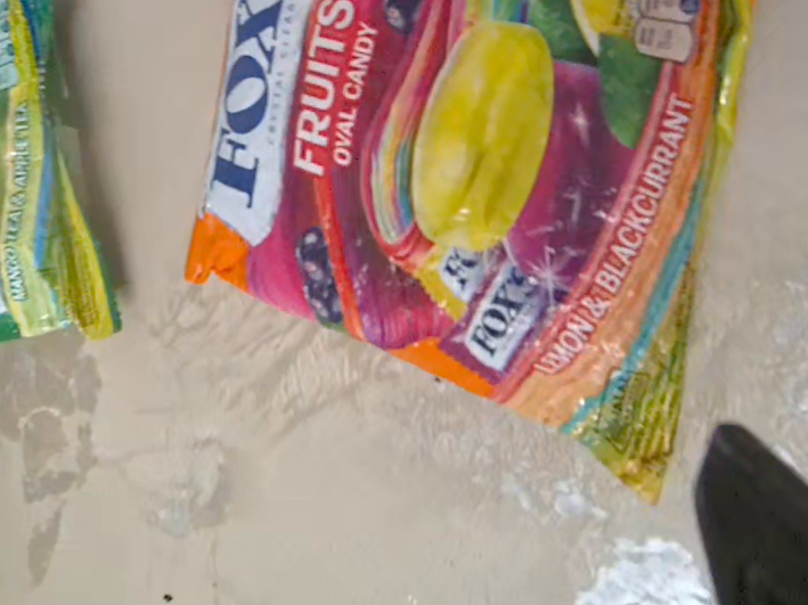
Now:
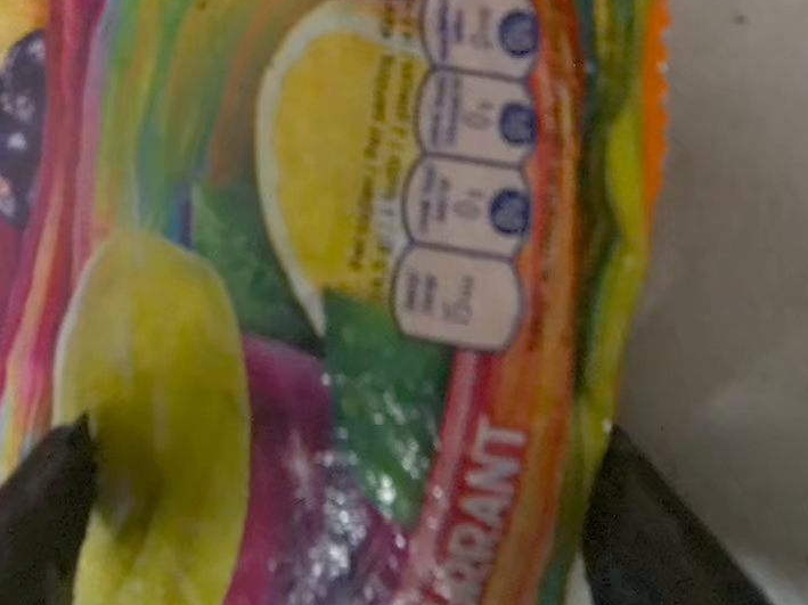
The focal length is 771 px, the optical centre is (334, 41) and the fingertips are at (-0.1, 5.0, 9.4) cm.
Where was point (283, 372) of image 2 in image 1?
[574, 76]
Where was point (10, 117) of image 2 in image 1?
out of view
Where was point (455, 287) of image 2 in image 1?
[662, 34]
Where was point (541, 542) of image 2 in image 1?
[695, 161]
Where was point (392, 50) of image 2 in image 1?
out of view
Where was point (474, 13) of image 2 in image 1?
out of view
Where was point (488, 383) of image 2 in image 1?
[676, 77]
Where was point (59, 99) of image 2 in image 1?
out of view
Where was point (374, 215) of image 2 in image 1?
[625, 3]
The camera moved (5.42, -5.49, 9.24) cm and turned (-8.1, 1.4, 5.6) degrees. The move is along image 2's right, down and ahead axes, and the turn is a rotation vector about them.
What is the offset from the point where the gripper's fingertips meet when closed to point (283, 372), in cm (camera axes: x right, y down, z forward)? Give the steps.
Match in image 1: (574, 76)
Lens distortion: small
With the camera's turn undone = (574, 76) rotated by (8.1, -1.4, -5.6) degrees = (552, -56)
Shift in y = -56 - 372 = -428 px
Pixels from centre = -56 - 41 = -97 px
Depth = (focal length * move down - pixels from centre * move ahead) / shift = (771 * (-5.49) - (-97) * 9.24) / (-428) = (-4232.79 - (-896.28)) / (-428) = -3336.51 / (-428) = 7.8 cm
Right of the camera ~ -0.5 cm
Down from the camera ~ 3.1 cm
Offset = (right, down, depth) - fingertips = (-0.5, 3.1, 7.8) - (-0.1, 5.0, 9.4) = (-0.4, -1.9, -1.6) cm
Would closing now pinch that exact spot? no
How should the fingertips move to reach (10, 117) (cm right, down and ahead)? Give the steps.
Match in image 1: out of view, so can't triangulate
Depth ~ 10.3 cm
Right of the camera = (x - centre x) * depth / focal length = (10 - 334) * 10.3 / 771 = -4.3 cm
Down from the camera = (y - centre y) * depth / focal length = (117 - 41) * 10.3 / 771 = 1.0 cm
Offset = (right, down, depth) - fingertips = (-4.3, 1.0, 10.3) - (-0.1, 5.0, 9.4) = (-4.2, -4.0, 0.9) cm
Would closing now pinch that exact spot? no
